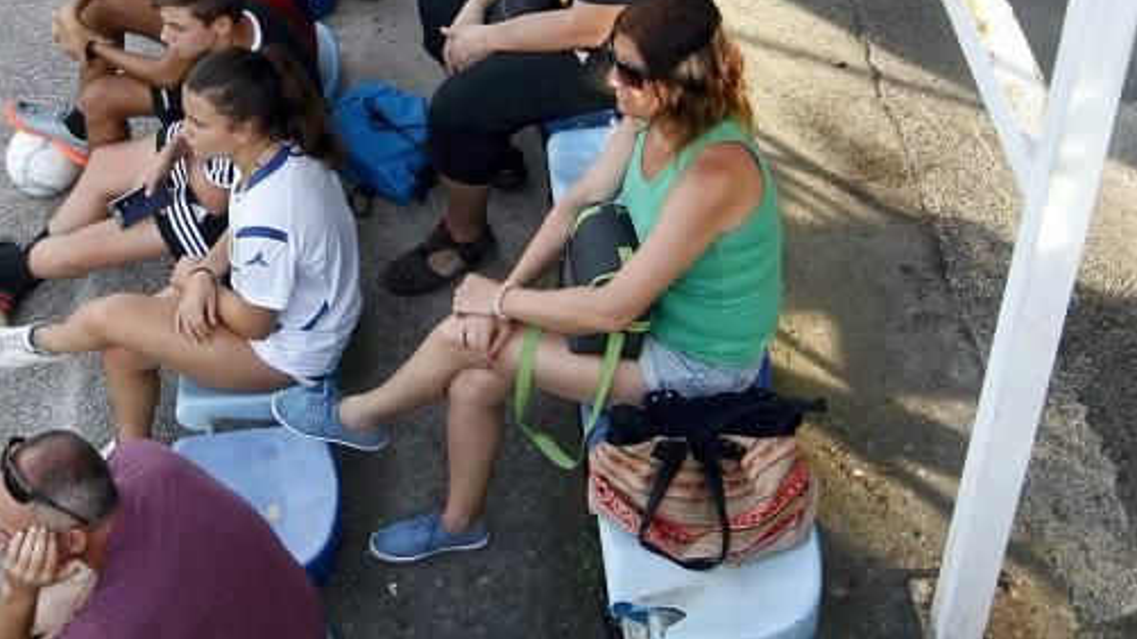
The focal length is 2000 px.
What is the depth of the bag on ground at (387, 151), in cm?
514.5
